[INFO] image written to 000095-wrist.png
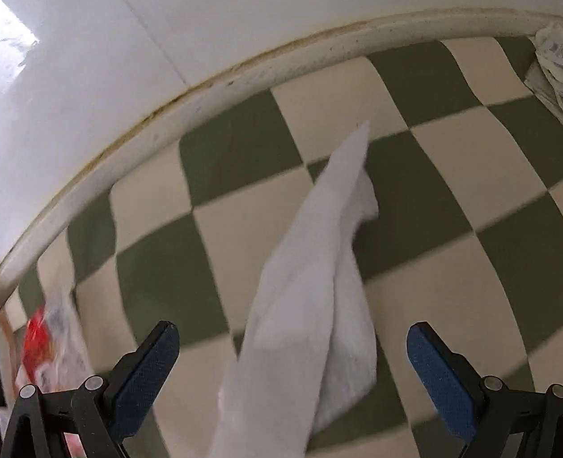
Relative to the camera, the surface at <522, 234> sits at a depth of 169 millimeters.
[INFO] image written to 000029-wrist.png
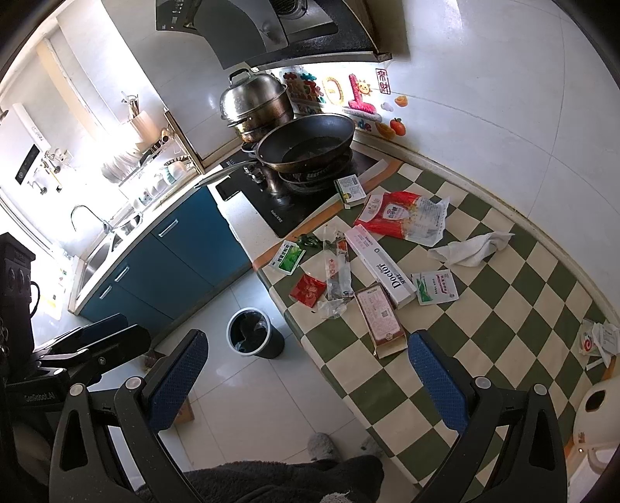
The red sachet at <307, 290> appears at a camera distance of 526 millimeters.
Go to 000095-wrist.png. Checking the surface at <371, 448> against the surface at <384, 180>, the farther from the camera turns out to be the surface at <384, 180>.
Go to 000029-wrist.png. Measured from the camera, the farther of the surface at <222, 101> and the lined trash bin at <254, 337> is the lined trash bin at <254, 337>.
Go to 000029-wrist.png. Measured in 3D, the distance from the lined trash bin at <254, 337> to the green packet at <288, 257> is 784 millimeters.
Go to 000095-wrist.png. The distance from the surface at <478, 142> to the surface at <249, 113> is 249 millimeters.
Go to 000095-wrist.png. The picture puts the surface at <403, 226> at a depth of 212 millimeters.
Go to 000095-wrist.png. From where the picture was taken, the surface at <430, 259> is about 195 millimeters away.
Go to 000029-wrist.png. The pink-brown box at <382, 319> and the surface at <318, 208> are 365 millimeters apart.
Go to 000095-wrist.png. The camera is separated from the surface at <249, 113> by 296 millimeters.
